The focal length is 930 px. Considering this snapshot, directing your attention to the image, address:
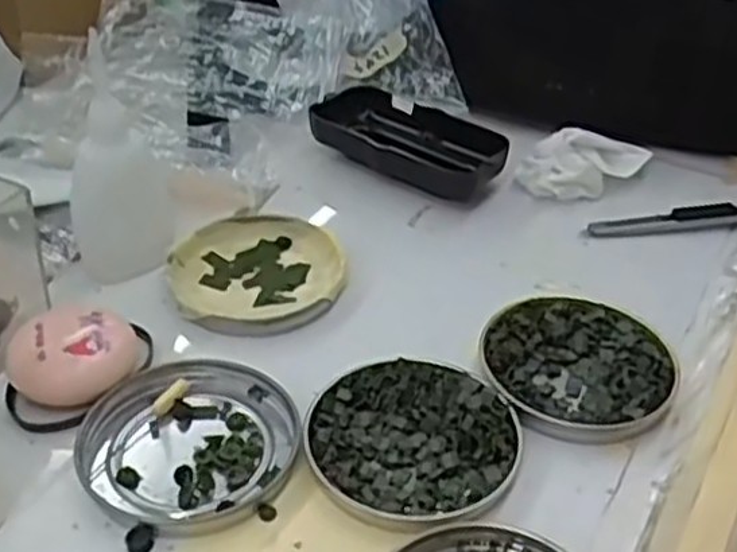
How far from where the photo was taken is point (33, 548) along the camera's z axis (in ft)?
1.026

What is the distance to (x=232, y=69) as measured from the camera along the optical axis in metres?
0.545

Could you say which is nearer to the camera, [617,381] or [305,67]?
[617,381]

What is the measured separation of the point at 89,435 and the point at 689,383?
24.0 cm

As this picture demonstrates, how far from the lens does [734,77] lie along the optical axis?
1.699ft

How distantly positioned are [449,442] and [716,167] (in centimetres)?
27.7

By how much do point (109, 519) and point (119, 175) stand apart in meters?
0.156

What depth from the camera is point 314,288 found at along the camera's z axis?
428 millimetres

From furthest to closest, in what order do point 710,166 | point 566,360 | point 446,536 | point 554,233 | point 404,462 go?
point 710,166 → point 554,233 → point 566,360 → point 404,462 → point 446,536

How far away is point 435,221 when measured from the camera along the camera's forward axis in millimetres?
474

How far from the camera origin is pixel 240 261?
442 mm

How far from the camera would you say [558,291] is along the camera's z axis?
432 millimetres

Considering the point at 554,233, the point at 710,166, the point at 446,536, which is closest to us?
the point at 446,536

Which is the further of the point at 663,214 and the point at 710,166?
the point at 710,166

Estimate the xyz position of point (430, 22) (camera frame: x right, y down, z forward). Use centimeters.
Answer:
(3.8, -15.6, 56.8)

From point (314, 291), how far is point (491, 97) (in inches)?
8.03

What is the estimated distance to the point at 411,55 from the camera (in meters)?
0.573

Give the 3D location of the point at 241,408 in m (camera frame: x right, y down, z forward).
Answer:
(-0.049, 0.052, 0.362)

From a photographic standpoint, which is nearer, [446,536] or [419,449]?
[446,536]

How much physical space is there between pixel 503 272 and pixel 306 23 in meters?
0.232

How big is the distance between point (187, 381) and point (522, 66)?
0.973 ft

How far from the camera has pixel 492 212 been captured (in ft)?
1.580

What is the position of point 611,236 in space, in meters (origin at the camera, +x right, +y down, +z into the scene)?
(0.123, -0.020, 0.467)
